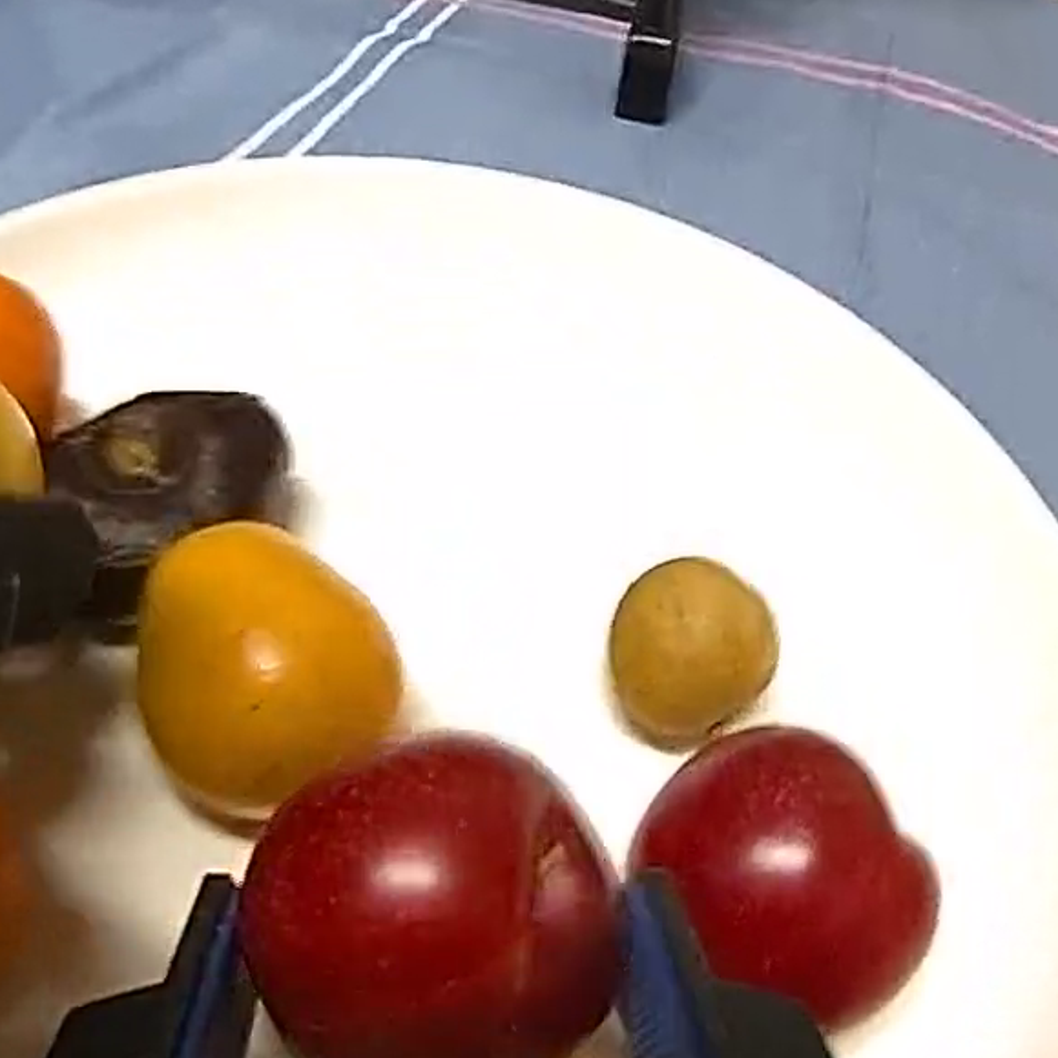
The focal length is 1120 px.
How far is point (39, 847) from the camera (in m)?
0.160
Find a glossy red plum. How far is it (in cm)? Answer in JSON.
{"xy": [433, 920], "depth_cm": 9.7}
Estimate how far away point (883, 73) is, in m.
0.348
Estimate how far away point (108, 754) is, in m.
0.170
